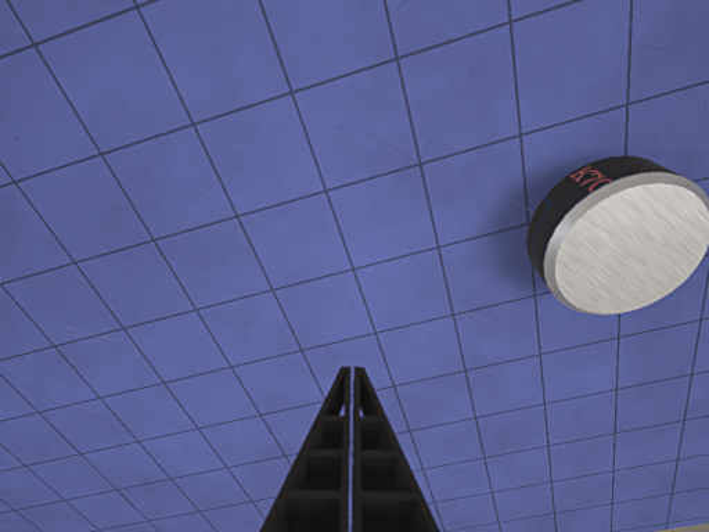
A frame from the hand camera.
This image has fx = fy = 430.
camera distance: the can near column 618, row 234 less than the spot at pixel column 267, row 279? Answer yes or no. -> Yes
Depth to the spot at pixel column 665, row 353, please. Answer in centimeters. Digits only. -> 30.4
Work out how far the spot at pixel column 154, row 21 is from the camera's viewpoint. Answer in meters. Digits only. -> 0.194
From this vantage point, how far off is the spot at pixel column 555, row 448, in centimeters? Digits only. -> 35.8
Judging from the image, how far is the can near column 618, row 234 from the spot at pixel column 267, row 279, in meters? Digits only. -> 0.195
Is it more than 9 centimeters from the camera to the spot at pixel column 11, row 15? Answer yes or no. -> Yes
